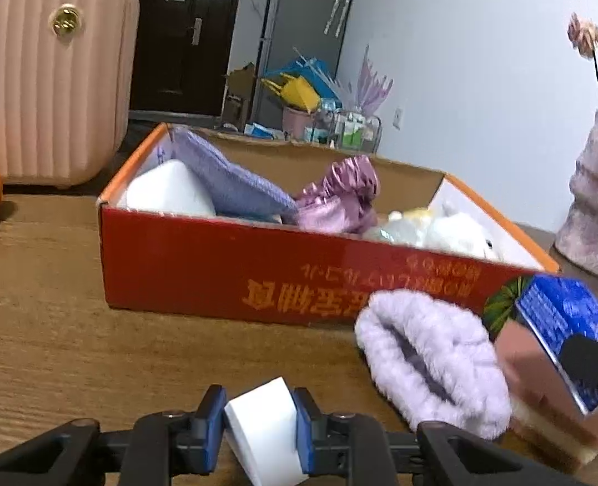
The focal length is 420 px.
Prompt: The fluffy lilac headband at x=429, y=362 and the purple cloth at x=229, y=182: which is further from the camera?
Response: the purple cloth

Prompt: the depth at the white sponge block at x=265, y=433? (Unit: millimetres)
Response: 114 millimetres

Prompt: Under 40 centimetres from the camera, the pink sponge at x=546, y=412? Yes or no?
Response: yes

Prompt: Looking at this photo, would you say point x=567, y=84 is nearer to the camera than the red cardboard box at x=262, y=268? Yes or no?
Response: no

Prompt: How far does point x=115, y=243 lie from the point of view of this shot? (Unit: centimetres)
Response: 21.8 centimetres

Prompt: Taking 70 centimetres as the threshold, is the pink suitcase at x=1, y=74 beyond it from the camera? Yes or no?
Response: no

